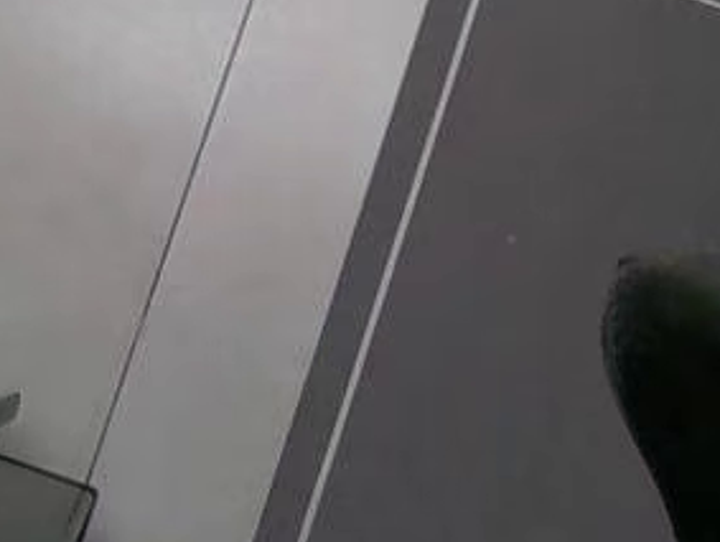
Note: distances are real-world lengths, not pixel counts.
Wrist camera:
Find the distance between the spot at <133, 16> and the spot at <199, 395>.
Answer:
25.4 centimeters
Kindly provide the distance between the spot at <672, 47> and the spot at <408, 181>.
Answer:
20.7 centimeters
From this vantage point, how far off is the spot at <199, 395>?
Answer:
65.7 centimeters
Tell me the distance from the viewpoint to the spot at <672, 47>.
Answer:
73.7 centimeters
Which is closer: the spot at <408, 181>, the spot at <693, 326>?
Answer:
The spot at <693, 326>
What's the depth of the spot at <418, 326> in this frame?
Answer:
68.8 centimeters
i need the depth for the spot at <141, 138>
Answer:
66.2 centimeters
